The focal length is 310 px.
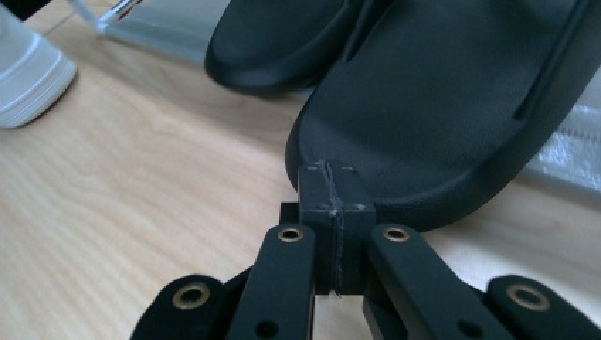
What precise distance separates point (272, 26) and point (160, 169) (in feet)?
0.364

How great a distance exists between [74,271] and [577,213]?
24.5cm

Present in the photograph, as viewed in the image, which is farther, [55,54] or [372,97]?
[55,54]

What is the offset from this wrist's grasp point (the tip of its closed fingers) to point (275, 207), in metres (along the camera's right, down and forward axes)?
(-0.021, 0.013, 0.046)

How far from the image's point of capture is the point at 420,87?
0.363ft

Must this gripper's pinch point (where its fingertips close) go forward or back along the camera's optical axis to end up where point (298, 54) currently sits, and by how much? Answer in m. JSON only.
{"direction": "forward", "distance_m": 0.049}

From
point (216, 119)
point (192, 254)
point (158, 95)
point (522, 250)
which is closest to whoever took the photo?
point (522, 250)

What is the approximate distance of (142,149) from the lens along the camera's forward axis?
0.207 meters

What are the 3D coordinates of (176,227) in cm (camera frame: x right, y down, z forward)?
(-6.7, 3.2, 16.8)

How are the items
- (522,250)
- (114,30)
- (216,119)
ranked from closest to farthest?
(522,250) → (216,119) → (114,30)

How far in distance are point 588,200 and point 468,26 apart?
90 millimetres

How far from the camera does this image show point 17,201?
211mm

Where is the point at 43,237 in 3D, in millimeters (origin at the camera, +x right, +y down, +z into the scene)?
(-158, 42, 189)

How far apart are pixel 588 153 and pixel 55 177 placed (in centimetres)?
30.5

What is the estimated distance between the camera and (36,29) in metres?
0.356

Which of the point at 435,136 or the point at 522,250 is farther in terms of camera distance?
the point at 522,250

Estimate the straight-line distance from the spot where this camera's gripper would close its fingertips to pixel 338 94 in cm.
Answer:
4.6

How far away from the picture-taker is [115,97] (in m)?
0.246

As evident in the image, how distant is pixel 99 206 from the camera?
0.624 ft

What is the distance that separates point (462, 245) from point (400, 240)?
0.246 ft

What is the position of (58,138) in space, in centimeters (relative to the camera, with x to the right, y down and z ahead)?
(-18.7, -2.5, 23.7)

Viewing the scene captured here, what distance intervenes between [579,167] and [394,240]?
11.1 cm

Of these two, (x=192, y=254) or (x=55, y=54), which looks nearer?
(x=192, y=254)

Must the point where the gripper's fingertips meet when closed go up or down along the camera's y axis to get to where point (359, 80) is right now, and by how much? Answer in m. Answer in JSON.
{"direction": "up", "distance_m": 0.046}

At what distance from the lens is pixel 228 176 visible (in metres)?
0.177

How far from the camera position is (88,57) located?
29.2cm

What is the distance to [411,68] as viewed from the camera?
119 millimetres
